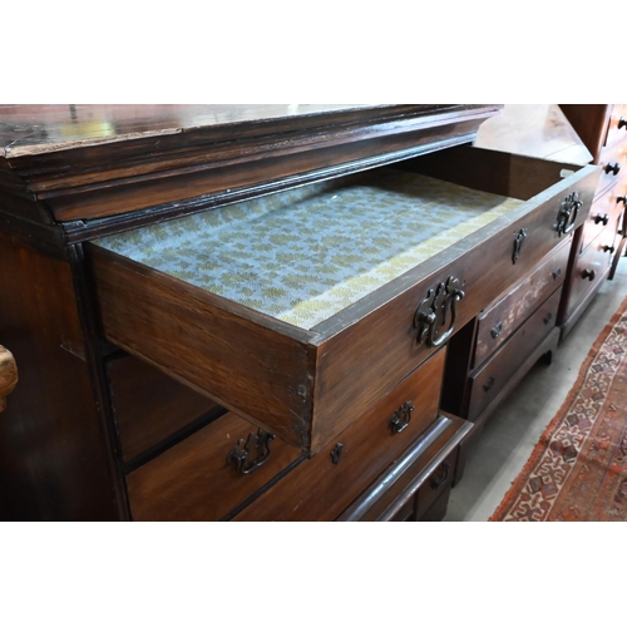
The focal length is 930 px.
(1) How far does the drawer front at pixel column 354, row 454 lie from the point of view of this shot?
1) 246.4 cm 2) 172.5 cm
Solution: 2) 172.5 cm
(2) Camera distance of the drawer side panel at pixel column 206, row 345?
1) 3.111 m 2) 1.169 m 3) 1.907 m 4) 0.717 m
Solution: 2) 1.169 m
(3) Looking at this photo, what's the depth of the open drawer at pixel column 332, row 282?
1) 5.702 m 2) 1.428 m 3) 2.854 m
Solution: 2) 1.428 m
